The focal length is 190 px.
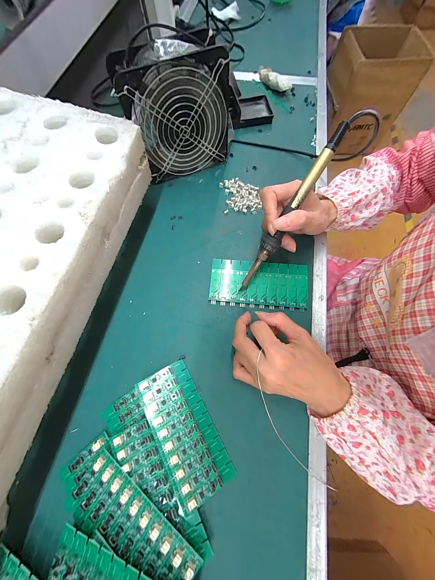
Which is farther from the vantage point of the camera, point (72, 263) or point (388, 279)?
point (388, 279)

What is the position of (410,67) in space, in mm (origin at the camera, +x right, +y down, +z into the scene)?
(1036, -1195, 1046)

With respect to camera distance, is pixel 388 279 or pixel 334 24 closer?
pixel 388 279

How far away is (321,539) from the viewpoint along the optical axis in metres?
0.20

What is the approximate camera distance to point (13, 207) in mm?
191

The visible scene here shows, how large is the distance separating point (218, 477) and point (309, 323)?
0.684 feet

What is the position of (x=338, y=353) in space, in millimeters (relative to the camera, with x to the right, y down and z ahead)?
(233, 122, 375)

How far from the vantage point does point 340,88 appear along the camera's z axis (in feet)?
3.89

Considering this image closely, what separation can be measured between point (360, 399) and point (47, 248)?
1.099 feet

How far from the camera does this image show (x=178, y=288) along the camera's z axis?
0.29 metres

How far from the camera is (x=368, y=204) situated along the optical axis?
276 millimetres

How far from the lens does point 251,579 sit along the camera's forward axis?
0.19 meters

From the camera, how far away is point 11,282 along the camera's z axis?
169 mm

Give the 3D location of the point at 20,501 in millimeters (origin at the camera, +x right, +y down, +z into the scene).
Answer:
(-219, 236, 217)

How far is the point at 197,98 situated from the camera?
0.27m

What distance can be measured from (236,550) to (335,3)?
227.0 centimetres

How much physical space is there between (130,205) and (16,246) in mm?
131

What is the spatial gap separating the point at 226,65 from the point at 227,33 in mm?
503

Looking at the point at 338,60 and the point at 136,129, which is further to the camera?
the point at 338,60

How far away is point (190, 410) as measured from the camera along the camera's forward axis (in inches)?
9.22

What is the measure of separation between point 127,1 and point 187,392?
90.4 cm

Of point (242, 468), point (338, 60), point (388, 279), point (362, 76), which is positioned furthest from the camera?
point (338, 60)

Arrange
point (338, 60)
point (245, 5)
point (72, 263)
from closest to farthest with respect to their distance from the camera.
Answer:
1. point (72, 263)
2. point (245, 5)
3. point (338, 60)
